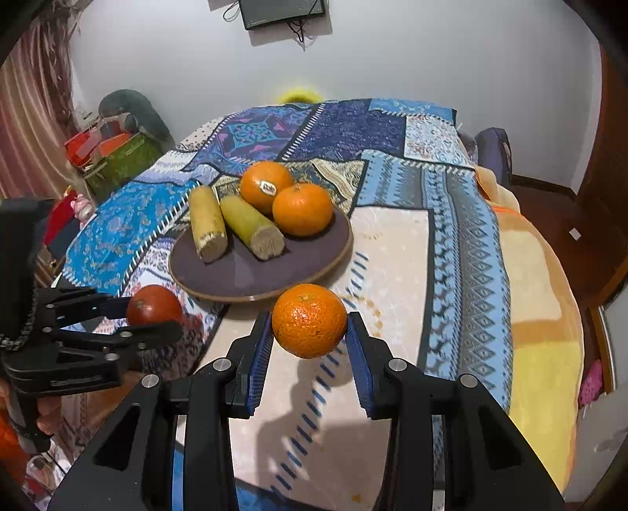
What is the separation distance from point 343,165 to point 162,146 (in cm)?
157.4

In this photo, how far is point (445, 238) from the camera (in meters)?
0.219

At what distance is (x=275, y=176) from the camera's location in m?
0.268

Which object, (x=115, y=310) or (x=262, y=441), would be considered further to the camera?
(x=115, y=310)

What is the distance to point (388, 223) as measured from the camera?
0.249 metres

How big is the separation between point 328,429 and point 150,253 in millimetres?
292

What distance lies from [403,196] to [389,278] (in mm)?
130

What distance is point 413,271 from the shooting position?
204 mm

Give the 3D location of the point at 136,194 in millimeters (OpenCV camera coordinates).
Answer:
(-329, -127, 372)

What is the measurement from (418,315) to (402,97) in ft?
4.135

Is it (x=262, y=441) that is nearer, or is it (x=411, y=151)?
(x=262, y=441)

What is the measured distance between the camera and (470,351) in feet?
0.487

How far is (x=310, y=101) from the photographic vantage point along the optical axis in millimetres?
1084

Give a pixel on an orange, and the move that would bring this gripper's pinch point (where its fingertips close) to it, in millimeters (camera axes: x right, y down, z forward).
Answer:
(309, 320), offset (0, -9, -23)

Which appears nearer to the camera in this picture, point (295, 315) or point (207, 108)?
point (295, 315)

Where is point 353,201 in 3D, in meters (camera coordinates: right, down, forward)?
(0.059, -0.074, 0.294)

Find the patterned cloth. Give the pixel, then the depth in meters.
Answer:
(393, 260), 0.216 meters

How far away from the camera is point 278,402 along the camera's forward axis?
0.497ft

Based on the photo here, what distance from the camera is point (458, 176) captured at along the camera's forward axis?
306 millimetres
